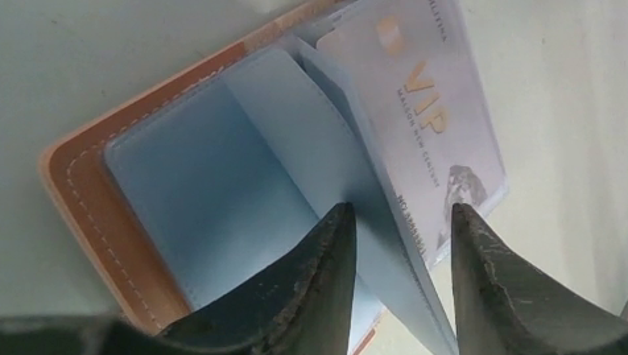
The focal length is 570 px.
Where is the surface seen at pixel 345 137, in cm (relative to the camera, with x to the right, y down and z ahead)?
(0.7, -0.9, 12.4)

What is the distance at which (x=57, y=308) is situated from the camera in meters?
0.129

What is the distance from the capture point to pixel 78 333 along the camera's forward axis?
36 millimetres

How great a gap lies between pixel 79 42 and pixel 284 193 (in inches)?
2.41

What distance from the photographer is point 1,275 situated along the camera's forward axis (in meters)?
0.122

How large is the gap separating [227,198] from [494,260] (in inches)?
2.96

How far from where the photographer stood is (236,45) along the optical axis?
0.156m

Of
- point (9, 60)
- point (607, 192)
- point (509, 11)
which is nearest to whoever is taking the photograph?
point (9, 60)

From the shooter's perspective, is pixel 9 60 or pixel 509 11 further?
pixel 509 11

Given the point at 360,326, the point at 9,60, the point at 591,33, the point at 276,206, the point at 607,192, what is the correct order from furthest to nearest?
1. the point at 607,192
2. the point at 591,33
3. the point at 360,326
4. the point at 276,206
5. the point at 9,60

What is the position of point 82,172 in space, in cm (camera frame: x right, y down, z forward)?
(-4.8, -0.1, 13.0)

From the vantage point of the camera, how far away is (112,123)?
13.5 centimetres

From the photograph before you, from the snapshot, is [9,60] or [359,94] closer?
[9,60]

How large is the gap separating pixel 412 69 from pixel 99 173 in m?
0.096

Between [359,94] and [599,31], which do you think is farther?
[599,31]

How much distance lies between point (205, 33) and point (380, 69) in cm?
5.3

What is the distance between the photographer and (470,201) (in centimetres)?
20.3

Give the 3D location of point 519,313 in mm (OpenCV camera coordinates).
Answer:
(28, 18, 74)

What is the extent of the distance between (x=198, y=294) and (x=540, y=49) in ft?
0.750

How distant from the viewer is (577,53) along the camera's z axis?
1.068 ft

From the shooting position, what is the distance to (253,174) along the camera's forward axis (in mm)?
154

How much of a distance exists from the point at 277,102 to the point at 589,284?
0.296m

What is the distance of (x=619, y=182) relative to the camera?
15.32 inches
